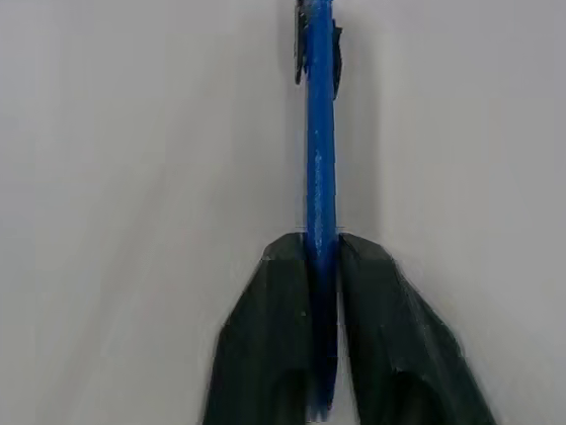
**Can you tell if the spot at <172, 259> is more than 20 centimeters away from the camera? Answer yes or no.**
no

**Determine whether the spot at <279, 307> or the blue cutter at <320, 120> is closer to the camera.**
the spot at <279, 307>

